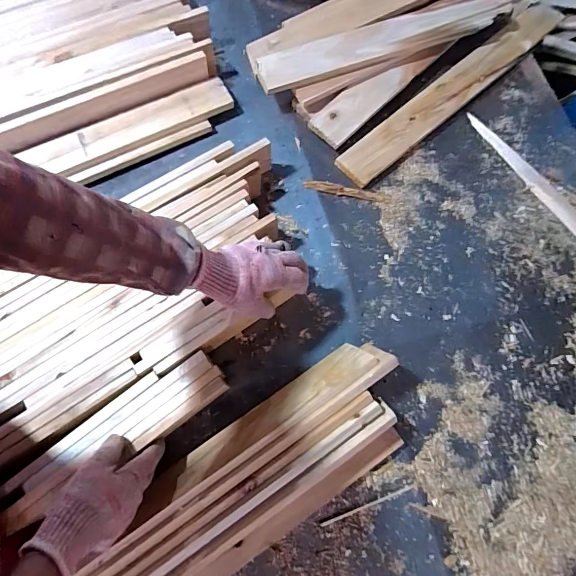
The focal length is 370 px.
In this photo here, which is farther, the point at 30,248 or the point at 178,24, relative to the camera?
the point at 178,24

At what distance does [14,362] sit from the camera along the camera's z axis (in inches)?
18.44

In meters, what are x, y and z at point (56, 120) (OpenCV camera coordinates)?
(-0.388, -0.279, 0.603)

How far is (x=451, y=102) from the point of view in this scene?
2.317 feet

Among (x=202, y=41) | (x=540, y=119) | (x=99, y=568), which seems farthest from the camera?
(x=540, y=119)

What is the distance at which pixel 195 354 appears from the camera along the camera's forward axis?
48.8 centimetres

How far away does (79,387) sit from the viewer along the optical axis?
467 mm

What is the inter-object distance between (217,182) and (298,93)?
0.773 feet

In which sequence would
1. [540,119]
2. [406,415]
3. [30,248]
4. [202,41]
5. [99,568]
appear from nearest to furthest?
[30,248] < [99,568] < [406,415] < [202,41] < [540,119]

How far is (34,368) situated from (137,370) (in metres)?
0.138

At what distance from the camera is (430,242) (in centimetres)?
64.1

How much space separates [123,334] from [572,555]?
0.677 m

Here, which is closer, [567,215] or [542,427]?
[542,427]

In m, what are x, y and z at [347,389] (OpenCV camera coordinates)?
(0.077, 0.134, 0.492)

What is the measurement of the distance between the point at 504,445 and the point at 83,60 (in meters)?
0.896

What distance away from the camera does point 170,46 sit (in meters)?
0.642

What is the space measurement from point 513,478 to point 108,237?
2.009ft

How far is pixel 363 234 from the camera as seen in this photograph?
0.635m

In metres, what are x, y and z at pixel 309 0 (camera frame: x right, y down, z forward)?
(0.038, -0.554, 0.751)

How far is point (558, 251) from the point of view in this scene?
646 millimetres

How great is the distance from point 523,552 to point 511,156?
0.614 metres

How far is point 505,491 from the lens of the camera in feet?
1.757

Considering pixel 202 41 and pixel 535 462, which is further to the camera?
pixel 202 41
